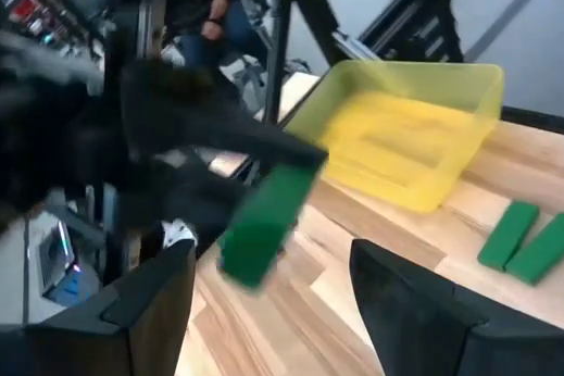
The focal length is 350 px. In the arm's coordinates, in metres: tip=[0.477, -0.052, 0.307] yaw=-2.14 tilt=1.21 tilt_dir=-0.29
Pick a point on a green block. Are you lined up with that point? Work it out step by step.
Green block: pixel (521, 214)
Going straight down, the gripper lands at: (277, 256)
Gap right in the picture ≈ 0.109 m
Gap up in the picture ≈ 0.167 m
Picture right, in the arm's axes = (cos(yaw), sin(yaw)) = (cos(-2.14), sin(-2.14)) = (-0.539, -0.842)
Picture up, in the arm's axes = (-sin(yaw), cos(yaw)) = (0.842, -0.539)
Move = gap right · picture right + gap up · picture up = 0.109 · (-0.539, -0.842) + 0.167 · (0.842, -0.539) = (0.082, -0.182) m
Goal = tip + move = (0.477, -0.052) + (0.082, -0.182) = (0.559, -0.234) m
Length of the move = √(0.082² + (-0.182)²) = 0.200 m
Lined up (within 0.02 m)? 0.200 ≥ 0.02, so no
